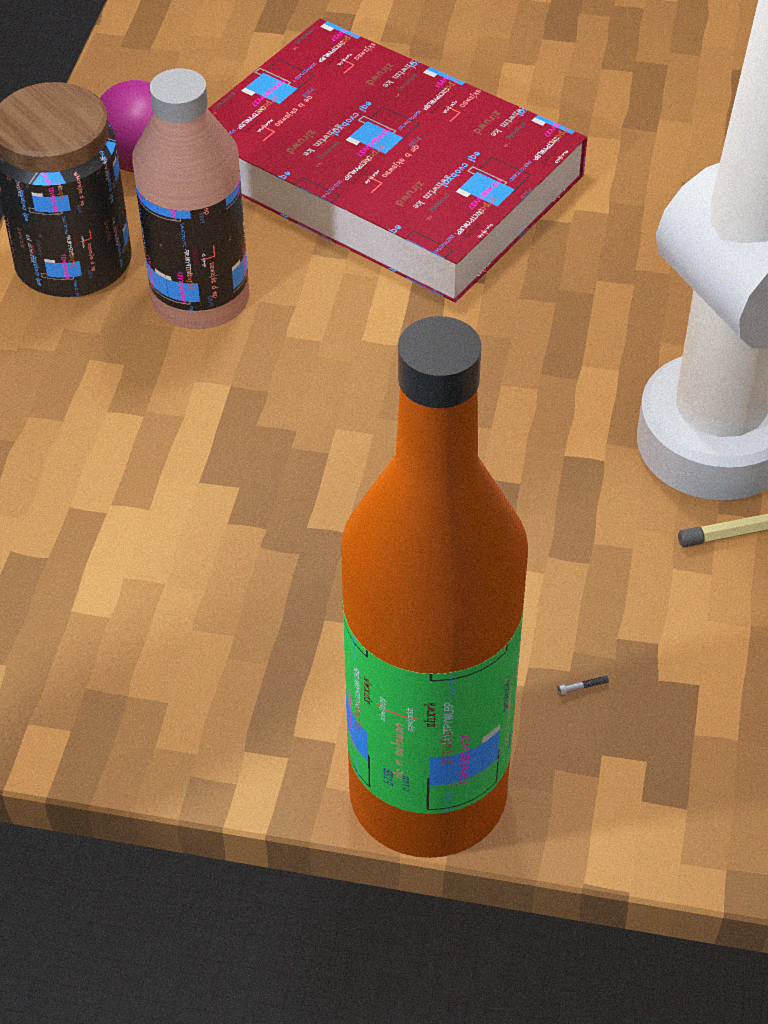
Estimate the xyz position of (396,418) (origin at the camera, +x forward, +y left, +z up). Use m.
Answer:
(1.069, -0.007, 0.053)

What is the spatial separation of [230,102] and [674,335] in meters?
0.321

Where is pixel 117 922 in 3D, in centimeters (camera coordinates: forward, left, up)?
(168.9, 23.7, -36.5)

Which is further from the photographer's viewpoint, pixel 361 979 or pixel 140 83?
pixel 361 979

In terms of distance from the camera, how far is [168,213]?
3.437ft

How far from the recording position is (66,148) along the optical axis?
1.048m

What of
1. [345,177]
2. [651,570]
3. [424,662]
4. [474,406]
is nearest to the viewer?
[474,406]

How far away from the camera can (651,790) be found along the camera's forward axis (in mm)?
913

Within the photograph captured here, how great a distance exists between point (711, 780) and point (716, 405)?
20.2cm

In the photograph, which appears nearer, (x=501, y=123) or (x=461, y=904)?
(x=501, y=123)

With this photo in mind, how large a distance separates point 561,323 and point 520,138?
0.135 meters

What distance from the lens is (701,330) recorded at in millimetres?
966

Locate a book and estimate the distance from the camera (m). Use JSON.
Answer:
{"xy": [395, 157], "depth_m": 1.164}

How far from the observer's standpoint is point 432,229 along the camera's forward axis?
1.122m

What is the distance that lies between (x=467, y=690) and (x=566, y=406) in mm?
322

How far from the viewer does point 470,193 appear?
1143 millimetres

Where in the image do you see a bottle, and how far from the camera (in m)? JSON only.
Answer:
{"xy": [190, 207], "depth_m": 1.043}

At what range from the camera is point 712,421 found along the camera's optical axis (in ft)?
3.298

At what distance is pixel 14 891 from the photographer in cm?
170.9
